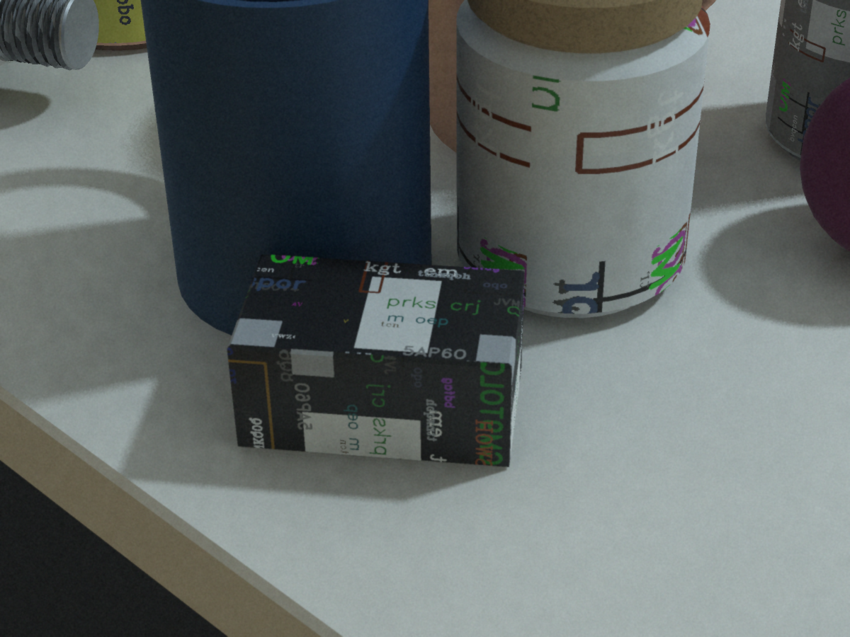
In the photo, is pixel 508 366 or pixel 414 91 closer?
pixel 508 366

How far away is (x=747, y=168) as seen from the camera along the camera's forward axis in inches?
19.52

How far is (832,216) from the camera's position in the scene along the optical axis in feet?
1.428

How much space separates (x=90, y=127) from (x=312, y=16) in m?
0.171

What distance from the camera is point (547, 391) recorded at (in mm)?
412

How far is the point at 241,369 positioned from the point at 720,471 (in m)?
0.117

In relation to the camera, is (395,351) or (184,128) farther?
(184,128)

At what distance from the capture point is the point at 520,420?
403mm

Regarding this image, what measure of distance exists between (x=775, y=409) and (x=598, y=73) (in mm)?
96

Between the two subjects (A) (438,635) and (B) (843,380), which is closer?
(A) (438,635)

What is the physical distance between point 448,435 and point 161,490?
0.070m

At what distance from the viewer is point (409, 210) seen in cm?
42.2

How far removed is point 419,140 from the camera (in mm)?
416

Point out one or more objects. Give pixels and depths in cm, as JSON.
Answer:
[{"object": "box", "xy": [379, 359], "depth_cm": 37.3}]

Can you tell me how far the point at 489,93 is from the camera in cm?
40.0

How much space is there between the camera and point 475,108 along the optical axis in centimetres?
40.8

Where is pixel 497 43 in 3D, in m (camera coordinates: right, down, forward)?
(0.018, -0.068, 0.394)

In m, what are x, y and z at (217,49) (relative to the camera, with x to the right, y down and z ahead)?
(-0.049, -0.063, 0.378)
